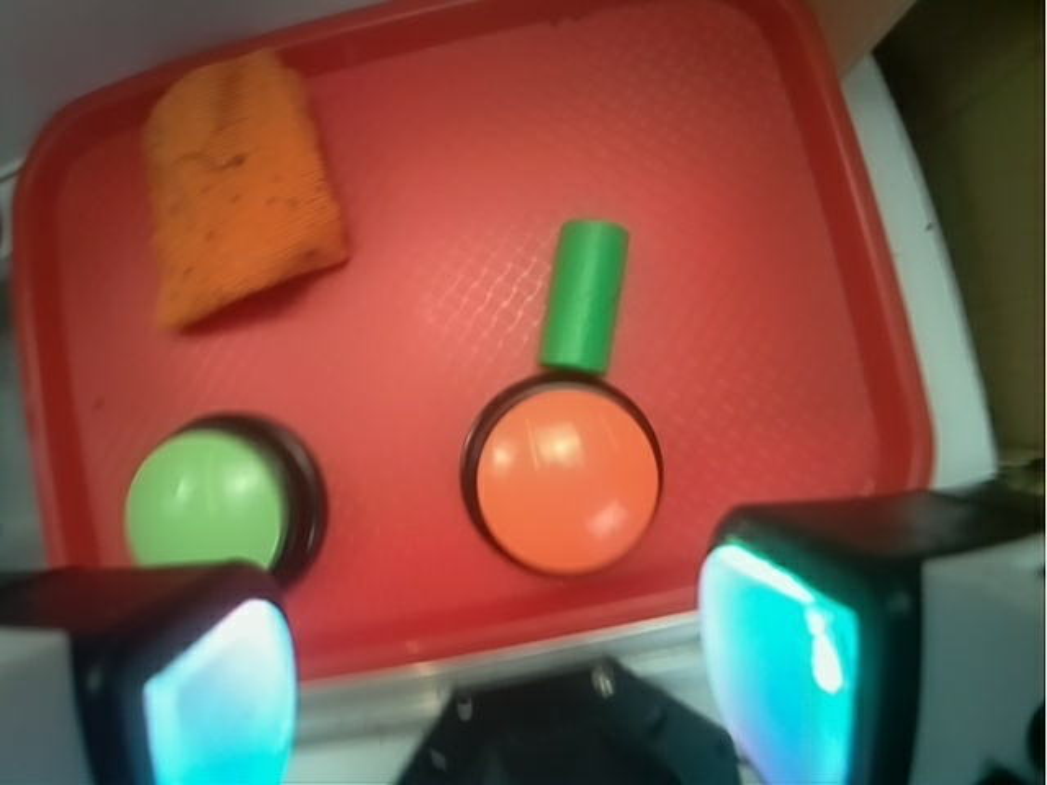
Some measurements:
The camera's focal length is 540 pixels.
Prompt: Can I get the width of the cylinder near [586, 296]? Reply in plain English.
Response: Measured across, the cylinder near [586, 296] comes to 0.029 m.

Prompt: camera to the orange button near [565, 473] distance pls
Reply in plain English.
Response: The orange button near [565, 473] has a depth from the camera of 0.214 m.

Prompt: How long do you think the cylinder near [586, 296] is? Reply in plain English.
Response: The length of the cylinder near [586, 296] is about 0.063 m.

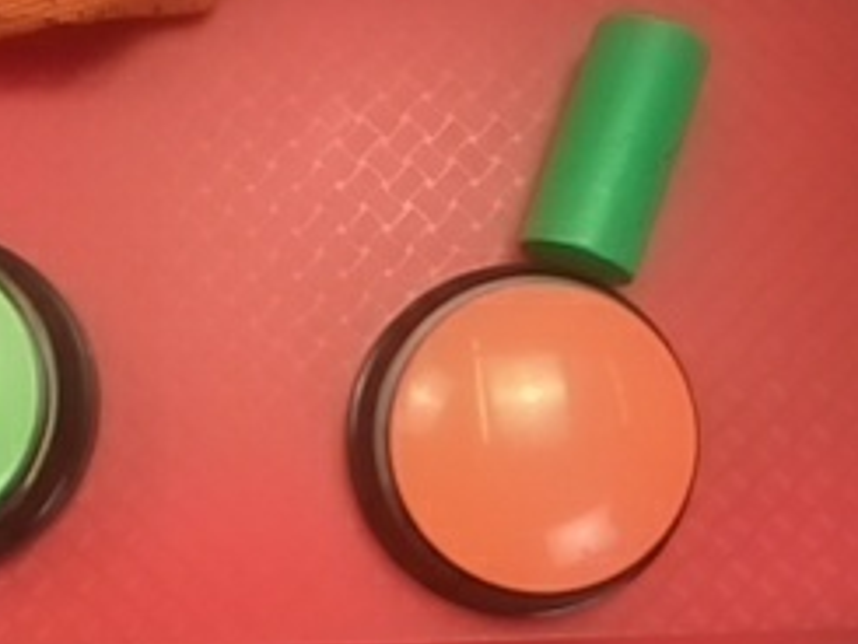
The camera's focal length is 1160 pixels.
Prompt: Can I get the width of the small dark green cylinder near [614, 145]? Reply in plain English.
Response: Measured across, the small dark green cylinder near [614, 145] comes to 0.030 m.

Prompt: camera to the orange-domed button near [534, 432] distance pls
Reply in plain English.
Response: The orange-domed button near [534, 432] has a depth from the camera of 0.269 m.

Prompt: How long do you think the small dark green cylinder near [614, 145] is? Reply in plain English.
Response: The length of the small dark green cylinder near [614, 145] is about 0.065 m.

